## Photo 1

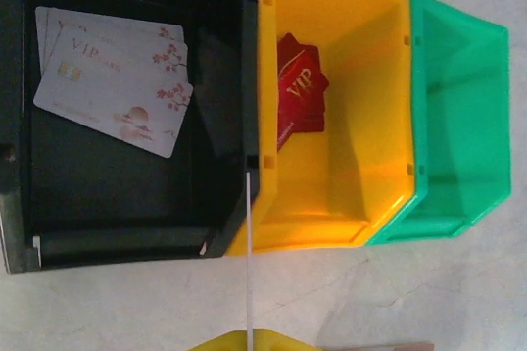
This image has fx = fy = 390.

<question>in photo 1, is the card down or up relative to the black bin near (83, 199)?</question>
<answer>up</answer>
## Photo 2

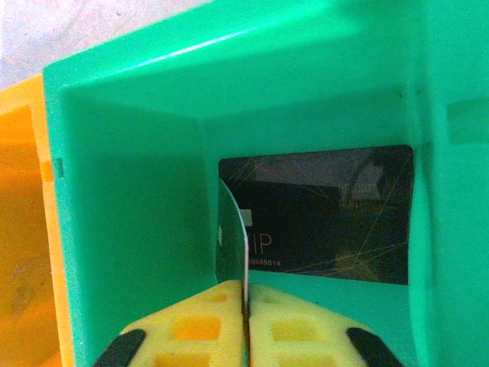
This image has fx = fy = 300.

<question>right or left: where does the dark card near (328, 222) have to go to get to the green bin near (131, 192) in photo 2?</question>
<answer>left</answer>
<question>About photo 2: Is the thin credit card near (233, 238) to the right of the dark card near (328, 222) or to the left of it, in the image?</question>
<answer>left</answer>
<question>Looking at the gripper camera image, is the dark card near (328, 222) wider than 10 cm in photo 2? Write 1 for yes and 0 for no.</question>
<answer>0</answer>
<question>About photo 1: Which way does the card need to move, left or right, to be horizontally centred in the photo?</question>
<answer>right</answer>
